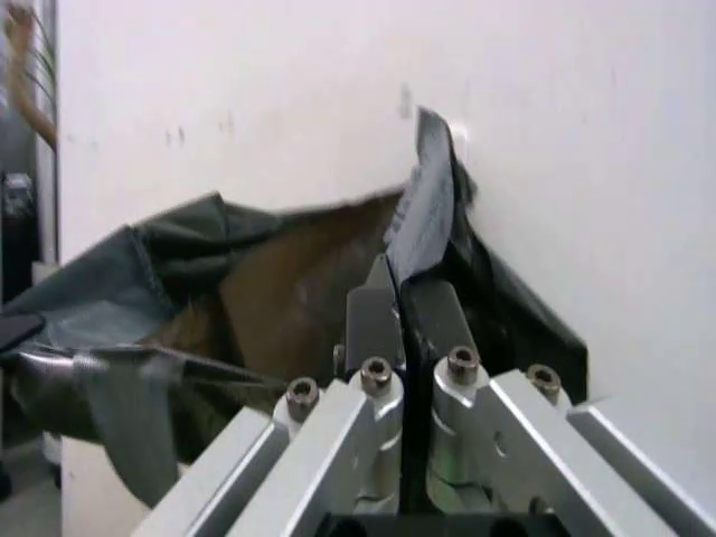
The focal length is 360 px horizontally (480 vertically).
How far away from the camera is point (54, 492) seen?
3.129 ft

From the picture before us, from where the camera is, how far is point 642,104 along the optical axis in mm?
347

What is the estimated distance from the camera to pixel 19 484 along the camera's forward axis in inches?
37.79

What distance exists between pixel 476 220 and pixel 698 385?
225 mm

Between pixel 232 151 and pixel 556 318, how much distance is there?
45.5 centimetres

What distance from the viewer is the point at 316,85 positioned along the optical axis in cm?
48.9

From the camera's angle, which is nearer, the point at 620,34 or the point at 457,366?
the point at 457,366

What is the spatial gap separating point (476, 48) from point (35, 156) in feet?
4.722

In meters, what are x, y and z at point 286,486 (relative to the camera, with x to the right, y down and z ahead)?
(-0.012, 0.028, 0.063)

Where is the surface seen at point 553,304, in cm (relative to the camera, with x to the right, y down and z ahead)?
(20.2, 2.6, 37.1)

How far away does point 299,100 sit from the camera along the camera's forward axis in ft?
1.633

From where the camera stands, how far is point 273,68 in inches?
20.27

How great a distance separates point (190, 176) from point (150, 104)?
0.136 m

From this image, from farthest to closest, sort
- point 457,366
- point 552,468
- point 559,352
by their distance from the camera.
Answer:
point 559,352 > point 457,366 > point 552,468

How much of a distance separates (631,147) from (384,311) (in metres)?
0.364

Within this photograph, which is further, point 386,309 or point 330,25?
point 330,25

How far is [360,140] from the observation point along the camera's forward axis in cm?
46.1

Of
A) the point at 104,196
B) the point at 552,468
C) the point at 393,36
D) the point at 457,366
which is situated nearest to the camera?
the point at 552,468

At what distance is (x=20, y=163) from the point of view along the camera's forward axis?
121.7cm

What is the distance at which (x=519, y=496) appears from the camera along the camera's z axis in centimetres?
7.6

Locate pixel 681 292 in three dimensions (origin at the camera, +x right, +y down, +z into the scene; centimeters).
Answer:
(29.9, 1.5, 33.0)

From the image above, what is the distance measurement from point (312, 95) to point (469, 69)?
0.203 metres

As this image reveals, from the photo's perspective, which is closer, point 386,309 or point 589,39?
point 386,309
